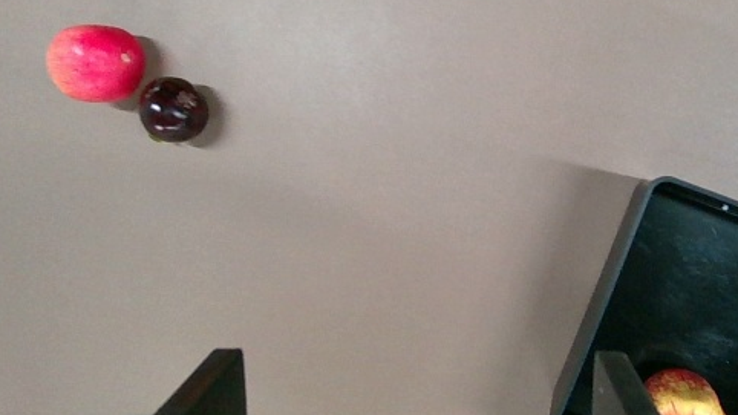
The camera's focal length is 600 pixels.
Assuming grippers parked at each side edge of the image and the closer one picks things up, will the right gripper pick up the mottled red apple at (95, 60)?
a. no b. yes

a

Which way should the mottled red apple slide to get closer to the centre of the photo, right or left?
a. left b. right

b

